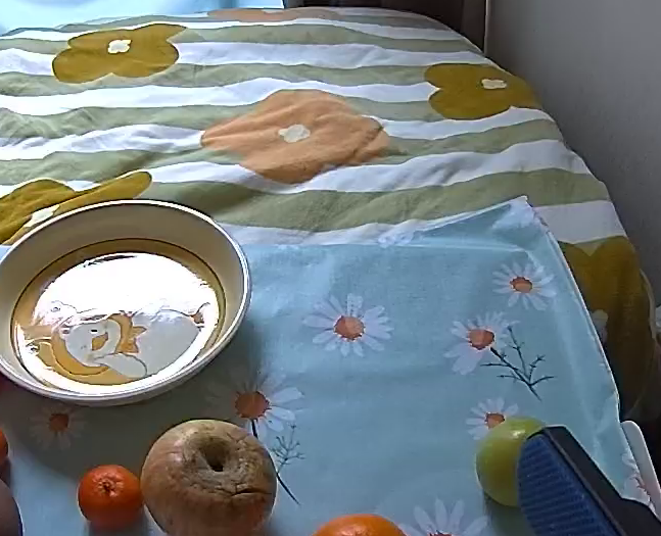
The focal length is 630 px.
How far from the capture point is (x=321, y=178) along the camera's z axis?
90.7 centimetres

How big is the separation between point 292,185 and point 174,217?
16.11 inches

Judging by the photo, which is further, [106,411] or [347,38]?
[347,38]

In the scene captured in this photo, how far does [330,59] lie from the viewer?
3.923ft

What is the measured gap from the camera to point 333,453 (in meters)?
0.383

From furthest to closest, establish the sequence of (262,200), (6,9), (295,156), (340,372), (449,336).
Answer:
(6,9)
(295,156)
(262,200)
(449,336)
(340,372)

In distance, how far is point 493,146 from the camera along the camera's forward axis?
3.130 ft

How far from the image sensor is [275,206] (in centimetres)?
85.5

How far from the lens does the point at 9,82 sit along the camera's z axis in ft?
3.522

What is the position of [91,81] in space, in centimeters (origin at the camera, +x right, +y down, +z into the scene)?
(-44.8, -35.8, 109.3)

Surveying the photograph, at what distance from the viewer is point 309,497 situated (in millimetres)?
358

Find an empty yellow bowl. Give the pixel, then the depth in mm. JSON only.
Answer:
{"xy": [1, 273], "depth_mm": 433}

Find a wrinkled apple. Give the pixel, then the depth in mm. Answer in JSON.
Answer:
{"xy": [209, 485], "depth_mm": 294}

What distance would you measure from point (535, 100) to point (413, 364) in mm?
810

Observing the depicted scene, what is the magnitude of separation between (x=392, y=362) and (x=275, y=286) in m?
0.113

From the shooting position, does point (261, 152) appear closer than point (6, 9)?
Yes

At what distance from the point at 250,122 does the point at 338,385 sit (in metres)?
0.681

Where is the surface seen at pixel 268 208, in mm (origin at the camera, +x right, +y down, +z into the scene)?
(-84, -81, 850)

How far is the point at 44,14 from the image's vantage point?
4.903 feet
